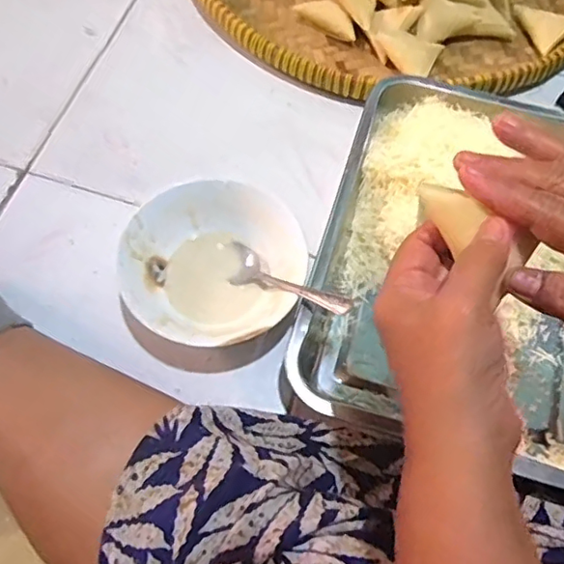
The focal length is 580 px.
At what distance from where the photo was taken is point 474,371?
0.817 feet

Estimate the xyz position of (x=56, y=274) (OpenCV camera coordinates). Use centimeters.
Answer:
(-19.3, -0.6, 49.4)

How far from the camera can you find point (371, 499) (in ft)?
1.358

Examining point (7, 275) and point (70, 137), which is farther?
point (70, 137)

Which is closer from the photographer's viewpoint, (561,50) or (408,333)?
(408,333)

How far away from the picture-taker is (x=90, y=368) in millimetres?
395

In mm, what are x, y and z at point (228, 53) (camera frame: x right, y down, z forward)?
(-58, -247, 624)

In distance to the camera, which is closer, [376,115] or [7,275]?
[7,275]

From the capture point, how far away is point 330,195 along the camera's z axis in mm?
529

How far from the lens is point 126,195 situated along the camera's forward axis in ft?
1.769

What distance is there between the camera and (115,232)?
0.520m

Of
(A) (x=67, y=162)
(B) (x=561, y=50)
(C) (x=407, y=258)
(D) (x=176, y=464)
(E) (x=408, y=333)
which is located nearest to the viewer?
(E) (x=408, y=333)

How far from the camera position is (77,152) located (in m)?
0.554

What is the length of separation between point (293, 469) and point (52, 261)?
0.923ft

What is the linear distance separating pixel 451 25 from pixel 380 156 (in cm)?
22.3

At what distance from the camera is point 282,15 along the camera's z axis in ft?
2.150

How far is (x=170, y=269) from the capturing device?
48.5cm

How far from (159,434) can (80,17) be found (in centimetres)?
49.1

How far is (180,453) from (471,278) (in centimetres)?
20.1

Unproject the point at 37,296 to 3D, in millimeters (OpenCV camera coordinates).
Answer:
(-204, 12, 480)

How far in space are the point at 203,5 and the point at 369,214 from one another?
0.317 metres

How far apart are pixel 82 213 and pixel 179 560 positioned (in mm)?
328

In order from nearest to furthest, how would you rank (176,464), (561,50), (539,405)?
(176,464)
(539,405)
(561,50)
